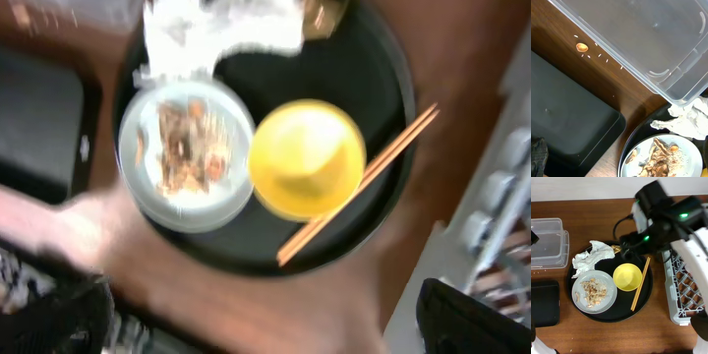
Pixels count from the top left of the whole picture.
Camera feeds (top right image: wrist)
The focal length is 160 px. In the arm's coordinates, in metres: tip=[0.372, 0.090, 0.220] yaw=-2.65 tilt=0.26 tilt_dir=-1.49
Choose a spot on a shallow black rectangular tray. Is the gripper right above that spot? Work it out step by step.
Shallow black rectangular tray: pixel (542, 107)
Going straight down, the gripper lands at: (614, 80)
Offset right in the picture: about -0.143 m
Offset up in the picture: about -0.054 m
Picture right, in the arm's axes = (cos(yaw), sin(yaw)) = (cos(-2.65), sin(-2.65)) = (-0.882, -0.472)
Picture up, in the arm's axes = (-sin(yaw), cos(yaw)) = (0.472, -0.882)
Move = offset right * picture right + offset up * picture up = -0.143 * (-0.882, -0.472) + (-0.054) * (0.472, -0.882) = (0.101, 0.115) m
Goal = tip + move = (0.372, 0.090) + (0.101, 0.115) = (0.473, 0.205) m
Distance to move = sqrt(0.101^2 + 0.115^2) = 0.153 m
Lined up (within 0.02 m)? 0.153 >= 0.02, so no
